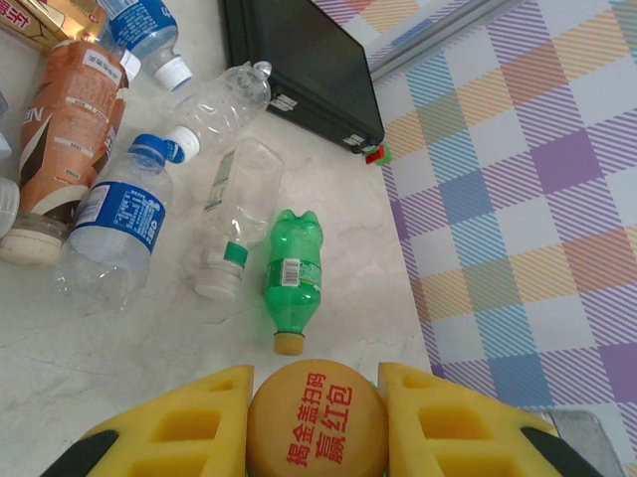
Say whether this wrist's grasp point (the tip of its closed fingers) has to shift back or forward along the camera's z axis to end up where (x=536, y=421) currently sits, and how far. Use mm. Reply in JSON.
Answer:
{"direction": "back", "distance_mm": 29}

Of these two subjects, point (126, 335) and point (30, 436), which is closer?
point (30, 436)

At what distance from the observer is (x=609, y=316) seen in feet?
2.04

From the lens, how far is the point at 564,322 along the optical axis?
658 millimetres

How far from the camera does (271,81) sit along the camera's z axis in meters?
0.47

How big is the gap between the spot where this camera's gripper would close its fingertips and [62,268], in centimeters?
24.1

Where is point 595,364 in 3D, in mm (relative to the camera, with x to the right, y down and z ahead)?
(461, 203, 630)

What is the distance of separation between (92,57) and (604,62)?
0.76 meters

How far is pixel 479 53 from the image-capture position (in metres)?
0.77

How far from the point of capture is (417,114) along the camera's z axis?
83.9cm

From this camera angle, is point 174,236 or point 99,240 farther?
point 174,236

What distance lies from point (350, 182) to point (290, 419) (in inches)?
24.25

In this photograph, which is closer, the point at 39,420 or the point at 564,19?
the point at 39,420

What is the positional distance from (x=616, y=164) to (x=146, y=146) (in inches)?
27.58

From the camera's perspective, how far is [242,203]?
0.38 metres

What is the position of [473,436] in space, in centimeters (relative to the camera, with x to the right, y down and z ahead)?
(2.9, 3.5, 6.9)

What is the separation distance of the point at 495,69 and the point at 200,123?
631 mm

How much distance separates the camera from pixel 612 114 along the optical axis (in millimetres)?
632

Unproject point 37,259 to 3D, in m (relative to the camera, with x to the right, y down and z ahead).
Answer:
(-0.179, 0.013, 0.252)

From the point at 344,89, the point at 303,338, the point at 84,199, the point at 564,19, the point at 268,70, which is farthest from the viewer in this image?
the point at 564,19

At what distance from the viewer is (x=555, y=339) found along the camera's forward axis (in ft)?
2.18

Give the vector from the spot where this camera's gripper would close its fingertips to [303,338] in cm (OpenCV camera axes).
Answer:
(-1.1, 6.7, 31.2)

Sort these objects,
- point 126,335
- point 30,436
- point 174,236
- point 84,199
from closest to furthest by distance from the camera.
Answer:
point 30,436 < point 84,199 < point 126,335 < point 174,236

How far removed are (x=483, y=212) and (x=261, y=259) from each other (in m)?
0.49

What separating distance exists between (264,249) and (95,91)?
0.24 m

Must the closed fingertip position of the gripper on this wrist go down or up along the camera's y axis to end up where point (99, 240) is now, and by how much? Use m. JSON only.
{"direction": "up", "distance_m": 0.034}

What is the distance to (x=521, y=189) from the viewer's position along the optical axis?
71.0 centimetres
